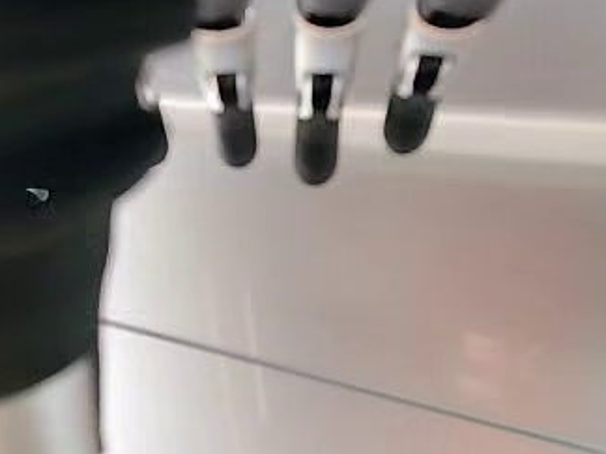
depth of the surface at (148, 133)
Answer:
Approx. 7.4cm
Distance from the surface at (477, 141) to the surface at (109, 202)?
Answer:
Approx. 84.1cm
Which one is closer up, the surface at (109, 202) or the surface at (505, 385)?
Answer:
The surface at (109, 202)
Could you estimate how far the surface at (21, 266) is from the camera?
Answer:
Approx. 6.5cm
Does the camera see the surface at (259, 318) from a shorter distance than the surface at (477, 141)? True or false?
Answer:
True
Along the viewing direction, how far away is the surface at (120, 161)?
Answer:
Approx. 7.1cm
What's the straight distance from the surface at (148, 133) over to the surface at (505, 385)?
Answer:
Approx. 59.4cm
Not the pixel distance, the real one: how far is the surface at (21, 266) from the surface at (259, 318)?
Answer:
Approx. 63.2cm
